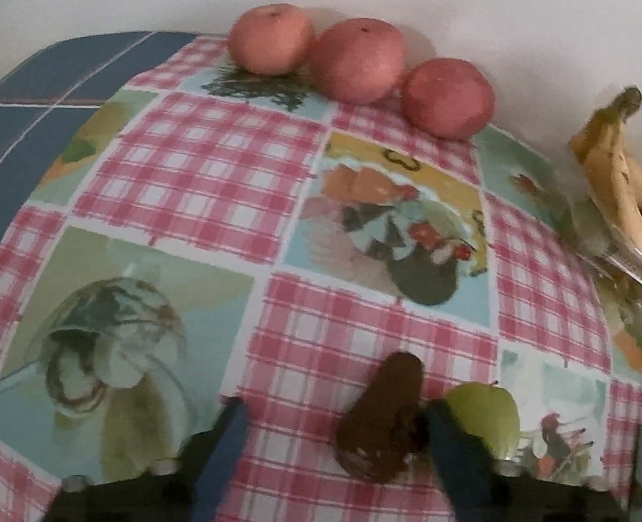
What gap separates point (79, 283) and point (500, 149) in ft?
1.161

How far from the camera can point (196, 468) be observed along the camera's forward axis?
64mm

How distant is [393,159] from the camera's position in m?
0.218

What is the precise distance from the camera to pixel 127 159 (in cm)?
17.2

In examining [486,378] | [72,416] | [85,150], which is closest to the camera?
[72,416]

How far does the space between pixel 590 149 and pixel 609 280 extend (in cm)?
12.8

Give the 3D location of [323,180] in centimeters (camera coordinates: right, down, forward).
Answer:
(0.1, -4.7, 18.9)

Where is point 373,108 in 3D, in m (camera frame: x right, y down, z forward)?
(0.043, -0.131, 0.257)

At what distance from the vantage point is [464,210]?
208 mm

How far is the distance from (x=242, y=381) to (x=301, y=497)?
5.4 cm

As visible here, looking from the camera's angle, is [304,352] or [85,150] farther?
[85,150]

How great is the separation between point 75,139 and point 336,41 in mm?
202

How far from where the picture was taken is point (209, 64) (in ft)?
0.823

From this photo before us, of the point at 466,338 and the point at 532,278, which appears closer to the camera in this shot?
the point at 466,338

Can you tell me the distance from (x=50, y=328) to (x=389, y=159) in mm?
224

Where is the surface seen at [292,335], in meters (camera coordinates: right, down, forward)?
(-0.013, 0.032, 0.141)

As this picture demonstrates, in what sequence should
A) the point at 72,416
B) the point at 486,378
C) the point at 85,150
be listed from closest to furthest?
the point at 72,416 → the point at 486,378 → the point at 85,150

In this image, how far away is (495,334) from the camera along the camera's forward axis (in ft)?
0.531

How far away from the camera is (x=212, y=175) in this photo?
17.5cm

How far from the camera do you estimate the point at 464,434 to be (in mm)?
83

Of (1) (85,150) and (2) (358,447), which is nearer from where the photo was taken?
(2) (358,447)

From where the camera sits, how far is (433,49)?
27.4 centimetres

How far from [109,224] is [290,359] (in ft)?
0.390
